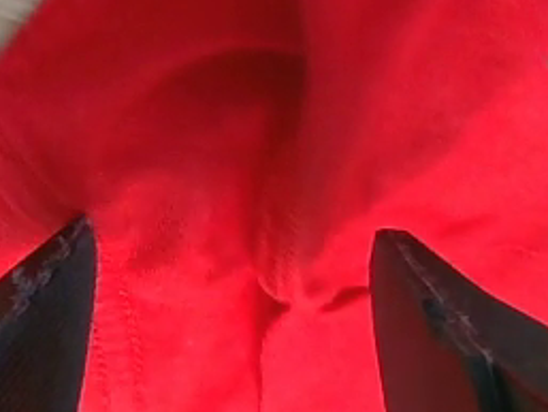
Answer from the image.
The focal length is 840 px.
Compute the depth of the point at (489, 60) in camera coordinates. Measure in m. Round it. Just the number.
0.14

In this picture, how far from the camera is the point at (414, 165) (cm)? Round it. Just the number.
15

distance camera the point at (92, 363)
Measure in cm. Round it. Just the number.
18

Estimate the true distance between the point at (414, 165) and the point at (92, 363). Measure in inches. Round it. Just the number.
3

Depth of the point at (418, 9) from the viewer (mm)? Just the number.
129

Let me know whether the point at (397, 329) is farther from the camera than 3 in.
Yes.

